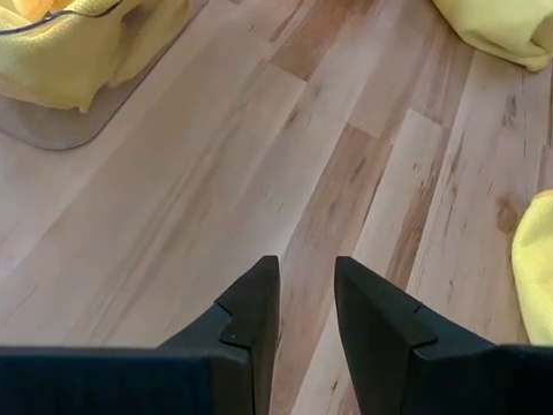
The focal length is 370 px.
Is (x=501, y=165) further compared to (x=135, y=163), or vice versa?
(x=501, y=165)

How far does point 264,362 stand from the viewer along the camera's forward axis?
0.216 feet

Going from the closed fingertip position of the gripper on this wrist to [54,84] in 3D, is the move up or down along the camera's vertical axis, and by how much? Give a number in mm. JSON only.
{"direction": "up", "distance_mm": 85}

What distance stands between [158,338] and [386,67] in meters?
0.30

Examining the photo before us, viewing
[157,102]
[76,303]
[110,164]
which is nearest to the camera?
[76,303]

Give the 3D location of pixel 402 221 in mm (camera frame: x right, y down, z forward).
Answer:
(95, 11, 280)

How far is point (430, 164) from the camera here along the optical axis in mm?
310

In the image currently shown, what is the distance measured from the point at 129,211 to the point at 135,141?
0.173 ft

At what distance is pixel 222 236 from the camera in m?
0.24

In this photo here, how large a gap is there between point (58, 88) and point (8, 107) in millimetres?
77

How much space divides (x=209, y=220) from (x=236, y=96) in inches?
4.24

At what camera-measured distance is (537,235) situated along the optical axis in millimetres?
284

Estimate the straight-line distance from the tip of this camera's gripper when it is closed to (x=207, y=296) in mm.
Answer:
133

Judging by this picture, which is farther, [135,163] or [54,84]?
[135,163]

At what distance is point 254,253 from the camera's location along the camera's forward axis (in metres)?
0.24

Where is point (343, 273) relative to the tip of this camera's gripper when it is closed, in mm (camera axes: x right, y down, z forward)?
(6, -4, -19)

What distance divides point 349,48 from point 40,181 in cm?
27.6

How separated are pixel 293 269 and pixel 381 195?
0.10 meters

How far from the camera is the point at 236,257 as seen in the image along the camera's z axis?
24.1 centimetres

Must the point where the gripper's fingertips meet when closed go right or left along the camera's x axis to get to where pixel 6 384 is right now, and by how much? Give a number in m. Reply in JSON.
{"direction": "left", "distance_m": 0.036}

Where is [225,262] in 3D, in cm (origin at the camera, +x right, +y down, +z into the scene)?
(-3.3, 3.5, 23.8)

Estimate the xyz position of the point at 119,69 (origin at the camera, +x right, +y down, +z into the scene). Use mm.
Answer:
(-109, -96, 260)

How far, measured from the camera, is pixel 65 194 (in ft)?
0.76

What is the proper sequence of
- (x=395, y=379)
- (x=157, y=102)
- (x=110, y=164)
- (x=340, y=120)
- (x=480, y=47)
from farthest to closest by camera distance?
(x=480, y=47), (x=340, y=120), (x=157, y=102), (x=110, y=164), (x=395, y=379)

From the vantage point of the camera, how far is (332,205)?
27.3 centimetres

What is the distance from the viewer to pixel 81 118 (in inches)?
10.08

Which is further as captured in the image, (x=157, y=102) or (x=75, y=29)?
(x=157, y=102)
